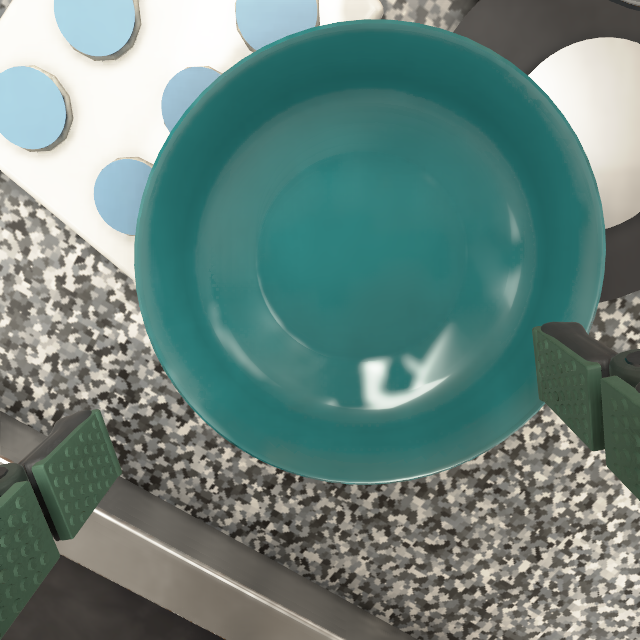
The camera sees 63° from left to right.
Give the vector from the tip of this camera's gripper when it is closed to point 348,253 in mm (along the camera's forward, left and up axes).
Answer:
(74, -14, 57)

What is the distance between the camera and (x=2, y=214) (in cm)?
27.3

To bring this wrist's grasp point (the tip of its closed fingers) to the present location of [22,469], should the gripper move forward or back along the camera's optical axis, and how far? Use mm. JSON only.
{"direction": "back", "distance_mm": 31}

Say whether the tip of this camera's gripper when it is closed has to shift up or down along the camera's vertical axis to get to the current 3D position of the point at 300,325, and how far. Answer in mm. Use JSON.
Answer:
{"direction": "up", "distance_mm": 24}

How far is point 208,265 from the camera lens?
0.235m

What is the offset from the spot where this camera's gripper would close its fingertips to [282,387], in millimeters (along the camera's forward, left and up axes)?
(82, 17, -6)

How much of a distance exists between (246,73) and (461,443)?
171 millimetres

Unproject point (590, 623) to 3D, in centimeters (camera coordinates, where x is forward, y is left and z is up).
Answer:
(33.9, -17.5, -19.7)

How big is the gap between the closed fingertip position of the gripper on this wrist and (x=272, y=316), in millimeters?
90

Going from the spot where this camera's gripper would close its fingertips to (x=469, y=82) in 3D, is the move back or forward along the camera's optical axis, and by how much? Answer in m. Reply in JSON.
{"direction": "forward", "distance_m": 0.026}

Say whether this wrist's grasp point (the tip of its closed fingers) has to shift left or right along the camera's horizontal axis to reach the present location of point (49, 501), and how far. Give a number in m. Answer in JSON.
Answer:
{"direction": "left", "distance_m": 0.072}

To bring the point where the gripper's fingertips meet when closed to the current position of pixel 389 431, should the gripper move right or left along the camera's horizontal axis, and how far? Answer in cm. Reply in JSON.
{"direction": "right", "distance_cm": 3.4}

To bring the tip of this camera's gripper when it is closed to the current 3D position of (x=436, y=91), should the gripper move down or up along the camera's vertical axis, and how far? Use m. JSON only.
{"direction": "up", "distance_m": 0.117}

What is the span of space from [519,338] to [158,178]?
0.165 meters

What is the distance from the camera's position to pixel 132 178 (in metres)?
0.251

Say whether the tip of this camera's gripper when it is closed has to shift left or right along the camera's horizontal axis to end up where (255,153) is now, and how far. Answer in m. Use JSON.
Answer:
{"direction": "left", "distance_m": 0.026}

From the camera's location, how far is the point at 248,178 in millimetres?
227

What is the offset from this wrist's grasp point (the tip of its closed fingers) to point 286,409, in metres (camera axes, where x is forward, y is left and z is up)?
(0.078, 0.015, -0.016)

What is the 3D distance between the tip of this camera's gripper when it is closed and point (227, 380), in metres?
0.079

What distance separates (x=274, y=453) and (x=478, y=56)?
6.79 inches
